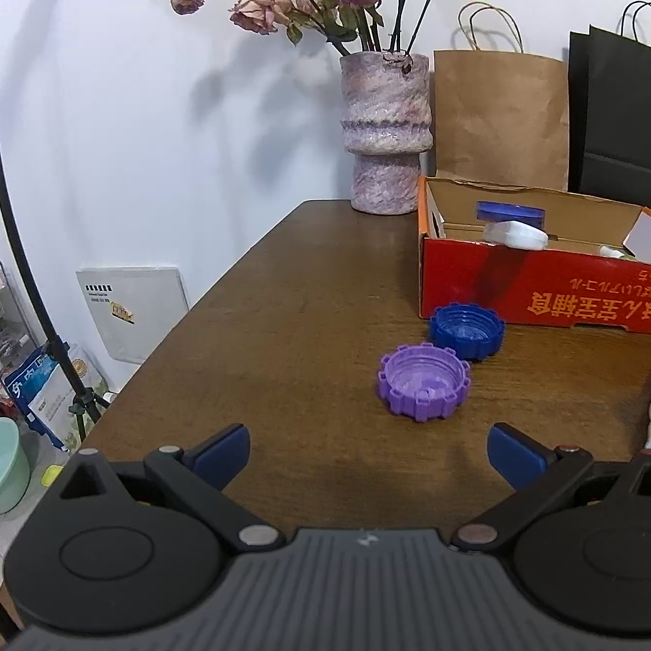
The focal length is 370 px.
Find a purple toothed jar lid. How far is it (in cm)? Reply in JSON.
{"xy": [422, 380], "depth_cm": 21.7}
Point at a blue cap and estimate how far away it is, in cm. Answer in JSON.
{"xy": [472, 331], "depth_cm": 25.7}
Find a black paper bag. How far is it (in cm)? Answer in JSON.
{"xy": [645, 109], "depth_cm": 34.6}
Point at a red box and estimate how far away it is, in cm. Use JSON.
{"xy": [565, 286], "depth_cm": 25.8}
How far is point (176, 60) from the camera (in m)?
0.501
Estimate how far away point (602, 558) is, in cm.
4.6
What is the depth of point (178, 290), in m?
0.805
